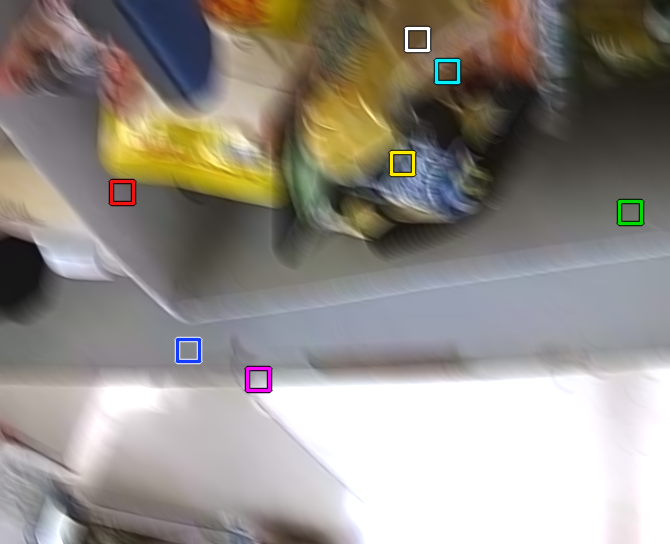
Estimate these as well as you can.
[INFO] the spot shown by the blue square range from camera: 40 cm
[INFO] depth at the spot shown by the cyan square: 20 cm
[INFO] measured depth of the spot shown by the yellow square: 21 cm
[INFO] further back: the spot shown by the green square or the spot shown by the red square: the spot shown by the red square
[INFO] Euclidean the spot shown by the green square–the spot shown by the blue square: 29 cm
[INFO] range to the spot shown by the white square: 20 cm
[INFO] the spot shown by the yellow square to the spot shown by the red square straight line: 17 cm
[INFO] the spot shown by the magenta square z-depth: 36 cm
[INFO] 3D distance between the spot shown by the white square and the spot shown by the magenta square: 23 cm
